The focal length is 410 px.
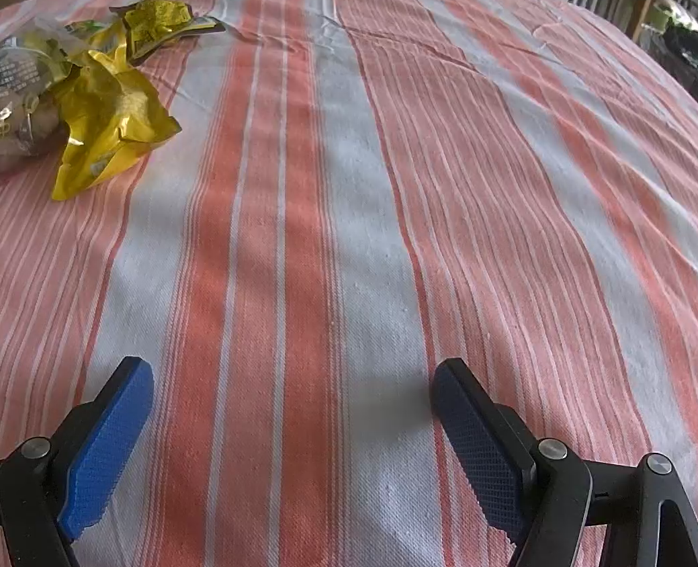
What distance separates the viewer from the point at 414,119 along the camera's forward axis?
0.205m

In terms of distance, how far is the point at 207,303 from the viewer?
0.133 m

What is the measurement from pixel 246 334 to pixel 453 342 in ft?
0.222

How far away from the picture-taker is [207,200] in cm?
15.9

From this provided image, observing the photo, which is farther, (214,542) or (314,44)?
(314,44)

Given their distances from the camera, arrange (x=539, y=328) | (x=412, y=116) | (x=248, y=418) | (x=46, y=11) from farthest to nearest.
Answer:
(x=46, y=11) > (x=412, y=116) > (x=539, y=328) > (x=248, y=418)

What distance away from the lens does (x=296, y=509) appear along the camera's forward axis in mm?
101

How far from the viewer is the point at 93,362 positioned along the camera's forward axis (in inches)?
4.52

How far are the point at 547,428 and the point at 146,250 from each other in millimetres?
155

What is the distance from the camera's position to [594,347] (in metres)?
0.139

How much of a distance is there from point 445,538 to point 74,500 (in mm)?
94

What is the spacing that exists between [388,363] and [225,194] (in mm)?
94

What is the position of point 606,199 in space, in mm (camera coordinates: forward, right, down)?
(188, 140, -41)

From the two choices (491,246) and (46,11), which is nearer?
(491,246)

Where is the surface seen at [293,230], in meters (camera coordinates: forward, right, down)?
(0.154, -0.021, -0.020)

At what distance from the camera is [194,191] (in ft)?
0.527

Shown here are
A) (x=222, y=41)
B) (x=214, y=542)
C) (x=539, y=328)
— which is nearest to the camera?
(x=214, y=542)

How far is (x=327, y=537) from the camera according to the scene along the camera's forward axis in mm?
97

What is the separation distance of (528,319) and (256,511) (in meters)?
0.110

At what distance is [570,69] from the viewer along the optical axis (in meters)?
0.283

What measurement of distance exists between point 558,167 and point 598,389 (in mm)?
122

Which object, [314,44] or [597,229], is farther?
[314,44]

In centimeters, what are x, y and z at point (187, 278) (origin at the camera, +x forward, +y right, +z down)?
(13.8, -5.6, -0.1)
